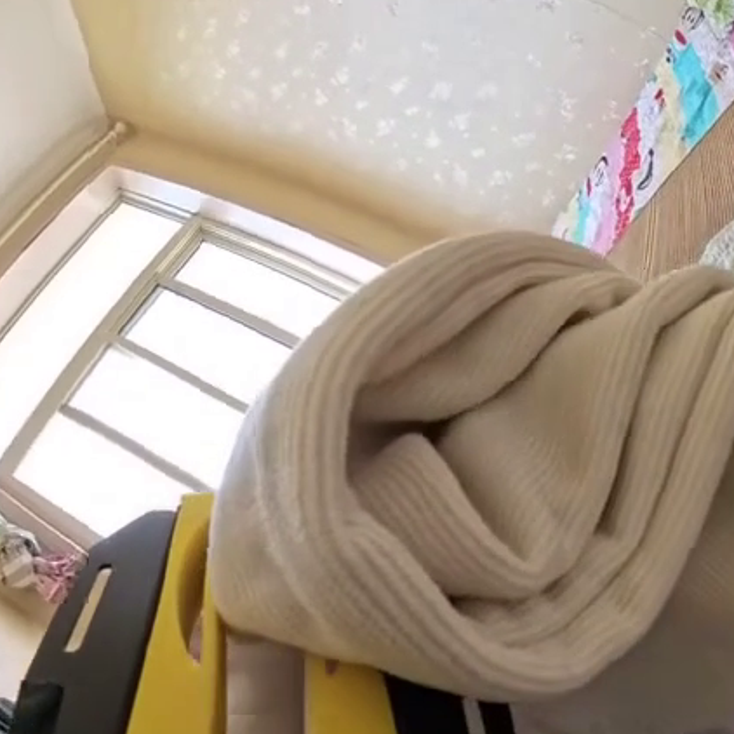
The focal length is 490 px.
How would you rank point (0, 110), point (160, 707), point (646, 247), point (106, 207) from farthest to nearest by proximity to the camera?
point (106, 207)
point (0, 110)
point (646, 247)
point (160, 707)

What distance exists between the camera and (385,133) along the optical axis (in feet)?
6.997

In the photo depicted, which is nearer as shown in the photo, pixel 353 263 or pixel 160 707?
pixel 160 707

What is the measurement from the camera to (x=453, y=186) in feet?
7.182

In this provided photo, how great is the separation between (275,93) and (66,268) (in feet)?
5.062

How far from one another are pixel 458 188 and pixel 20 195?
233.6cm

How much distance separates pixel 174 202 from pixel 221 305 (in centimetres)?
82.5

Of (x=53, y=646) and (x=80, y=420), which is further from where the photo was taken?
(x=80, y=420)

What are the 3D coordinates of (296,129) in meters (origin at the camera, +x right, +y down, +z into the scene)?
(-0.292, -1.183, 2.330)

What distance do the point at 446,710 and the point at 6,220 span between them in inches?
122.77

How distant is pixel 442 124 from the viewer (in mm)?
1979

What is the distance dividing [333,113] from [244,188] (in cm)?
67.4

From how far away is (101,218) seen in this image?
2.739 m

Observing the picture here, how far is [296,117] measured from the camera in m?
2.266

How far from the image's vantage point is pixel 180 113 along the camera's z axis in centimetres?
251.6

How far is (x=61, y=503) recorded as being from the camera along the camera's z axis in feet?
6.142

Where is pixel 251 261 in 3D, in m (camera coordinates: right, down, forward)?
(-0.597, -0.582, 2.609)

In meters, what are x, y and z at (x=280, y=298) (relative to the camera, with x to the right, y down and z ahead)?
(-0.424, -0.357, 2.492)

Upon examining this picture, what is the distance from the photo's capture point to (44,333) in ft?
7.671

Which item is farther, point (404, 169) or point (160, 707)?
point (404, 169)

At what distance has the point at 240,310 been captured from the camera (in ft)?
7.961

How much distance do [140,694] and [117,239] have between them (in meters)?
3.120

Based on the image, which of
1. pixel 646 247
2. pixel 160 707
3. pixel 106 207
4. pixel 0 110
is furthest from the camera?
pixel 106 207
